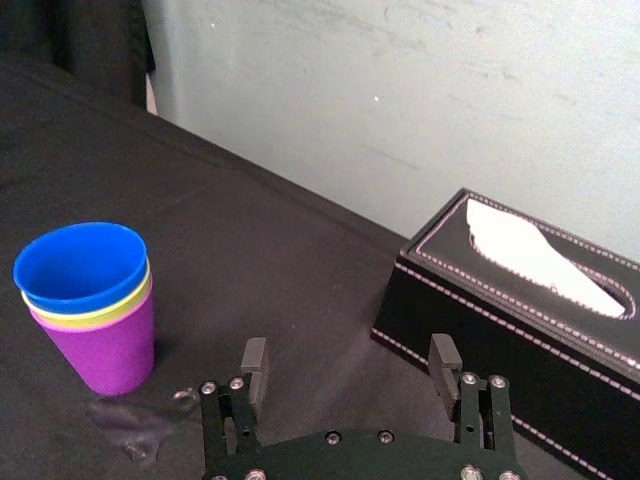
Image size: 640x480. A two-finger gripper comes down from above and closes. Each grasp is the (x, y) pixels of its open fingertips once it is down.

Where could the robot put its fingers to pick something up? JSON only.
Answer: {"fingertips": [[8, 322], [169, 272]]}

